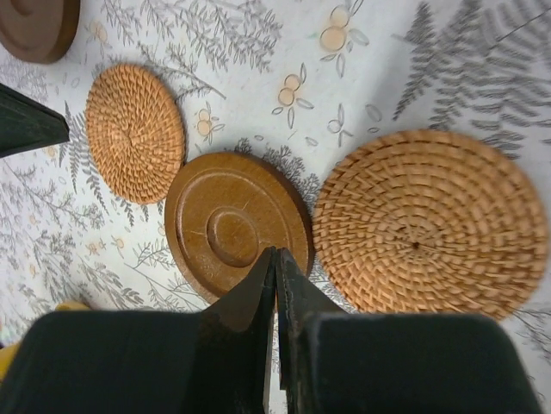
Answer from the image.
Prompt: Which is closer to the camera if you compare the spot at 58,258 and the spot at 151,185?
Response: The spot at 151,185.

Prompt: Has the spot at 532,240 got more than 59mm of space between it and the camera? (Y/N)
Response: Y.

Prompt: Tell me the distance from the viewpoint to the spot at 334,147. In millimeters, please.
Response: 177mm.

